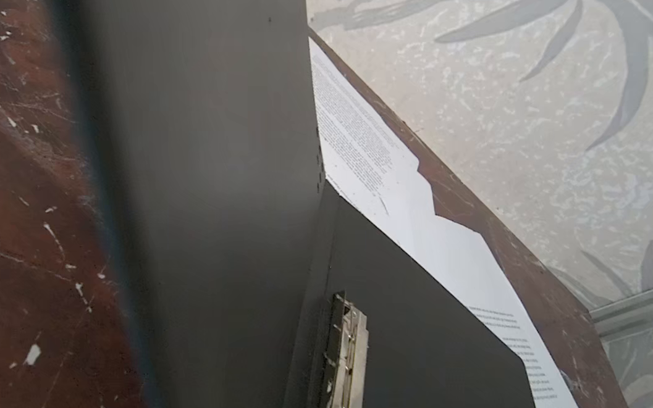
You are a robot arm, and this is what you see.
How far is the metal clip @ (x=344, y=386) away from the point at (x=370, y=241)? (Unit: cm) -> 13.8 centimeters
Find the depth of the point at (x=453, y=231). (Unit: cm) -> 52.1 centimeters
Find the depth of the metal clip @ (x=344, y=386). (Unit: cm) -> 25.3 centimeters
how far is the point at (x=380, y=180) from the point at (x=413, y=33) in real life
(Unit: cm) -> 24.5 centimeters
